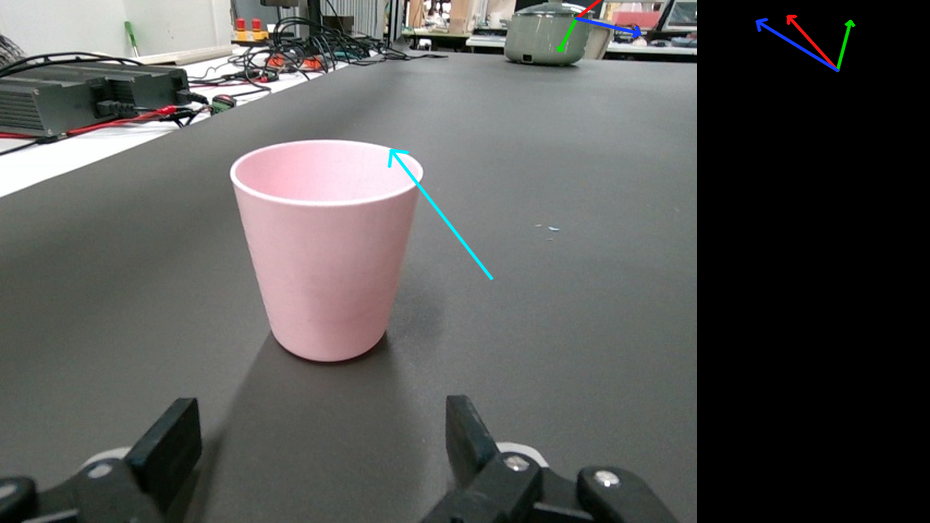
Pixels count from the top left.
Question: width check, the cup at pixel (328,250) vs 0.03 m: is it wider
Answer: Yes.

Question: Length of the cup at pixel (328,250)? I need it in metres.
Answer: About 0.099 m.

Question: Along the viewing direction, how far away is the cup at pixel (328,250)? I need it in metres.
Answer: About 0.148 m.

